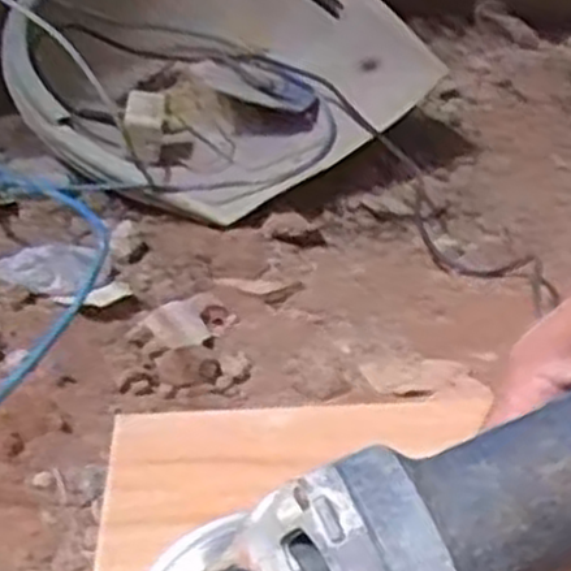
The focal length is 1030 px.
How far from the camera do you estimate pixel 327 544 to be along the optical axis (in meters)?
0.282

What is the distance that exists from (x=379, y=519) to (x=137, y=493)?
0.247 metres

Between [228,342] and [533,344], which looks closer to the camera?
[533,344]

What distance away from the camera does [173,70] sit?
4.312ft

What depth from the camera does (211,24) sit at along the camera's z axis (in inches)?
52.48

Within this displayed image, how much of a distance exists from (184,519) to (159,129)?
73.0cm

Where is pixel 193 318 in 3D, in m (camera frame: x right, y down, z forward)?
(-0.076, 0.028, 0.880)

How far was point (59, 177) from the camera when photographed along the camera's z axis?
1.086m

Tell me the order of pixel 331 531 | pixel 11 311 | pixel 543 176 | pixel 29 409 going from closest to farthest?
pixel 331 531
pixel 29 409
pixel 11 311
pixel 543 176

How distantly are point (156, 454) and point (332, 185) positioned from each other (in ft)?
2.089

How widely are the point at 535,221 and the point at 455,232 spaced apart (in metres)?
0.096

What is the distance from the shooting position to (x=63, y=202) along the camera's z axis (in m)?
1.067

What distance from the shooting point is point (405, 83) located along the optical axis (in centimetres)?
123.0

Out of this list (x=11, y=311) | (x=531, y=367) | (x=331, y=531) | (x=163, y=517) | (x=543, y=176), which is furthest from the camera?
(x=543, y=176)

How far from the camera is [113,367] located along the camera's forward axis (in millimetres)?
823

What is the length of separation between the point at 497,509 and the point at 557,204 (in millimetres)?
916

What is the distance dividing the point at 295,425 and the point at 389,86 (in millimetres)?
736

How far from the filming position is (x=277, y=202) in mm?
1076

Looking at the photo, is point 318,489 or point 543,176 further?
point 543,176

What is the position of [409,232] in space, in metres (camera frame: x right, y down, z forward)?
(0.134, -0.058, 1.109)

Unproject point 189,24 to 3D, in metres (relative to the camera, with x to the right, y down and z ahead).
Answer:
(-0.117, -0.325, 1.316)

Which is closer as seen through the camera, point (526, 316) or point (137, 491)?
point (137, 491)

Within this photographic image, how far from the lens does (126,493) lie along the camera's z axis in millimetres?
509
